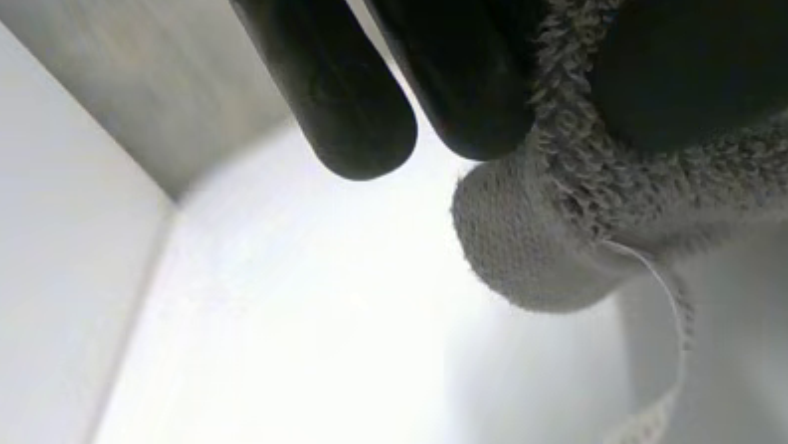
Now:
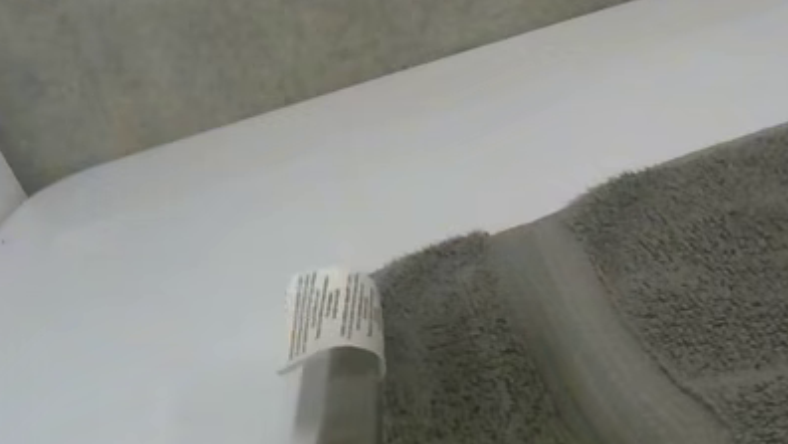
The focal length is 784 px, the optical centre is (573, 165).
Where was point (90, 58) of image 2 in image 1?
[196, 65]
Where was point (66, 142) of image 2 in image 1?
[195, 146]
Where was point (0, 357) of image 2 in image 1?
[219, 361]
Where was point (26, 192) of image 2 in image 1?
[172, 197]
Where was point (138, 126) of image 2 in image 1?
[254, 117]
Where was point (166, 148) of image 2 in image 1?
[285, 133]
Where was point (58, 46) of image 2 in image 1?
[165, 60]
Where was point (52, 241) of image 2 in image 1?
[218, 244]
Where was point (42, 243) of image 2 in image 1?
[210, 248]
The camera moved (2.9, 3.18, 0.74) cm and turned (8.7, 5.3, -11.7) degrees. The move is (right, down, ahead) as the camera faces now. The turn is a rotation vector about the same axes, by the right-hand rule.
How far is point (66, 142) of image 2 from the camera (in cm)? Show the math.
In image 1: (195, 146)
Lens distortion: small
Without the rotation = (195, 146) rotated by (-8.7, -5.3, 11.7) degrees = (102, 179)
Shift in y = 179 − 142 = 37 px
Pixels from centre = 179 − 165 = 14 px
Depth = (focal length × move down − pixels from centre × move ahead) / shift = (784 × 3.18 − 14 × 0.74) / 37 = (2493.12 − 10.36) / 37 = 2482.76 / 37 = 67.1 cm
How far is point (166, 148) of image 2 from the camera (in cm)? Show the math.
In image 1: (285, 133)
Lens distortion: small
Without the rotation = (285, 133) rotated by (-8.7, -5.3, 11.7) degrees = (201, 185)
Shift in y = 185 − 148 = 37 px
Pixels from centre = 185 − 165 = 20 px
Depth = (focal length × move down − pixels from centre × move ahead) / shift = (784 × 3.18 − 20 × 0.74) / 37 = (2493.12 − 14.8) / 37 = 2478.32 / 37 = 67.0 cm
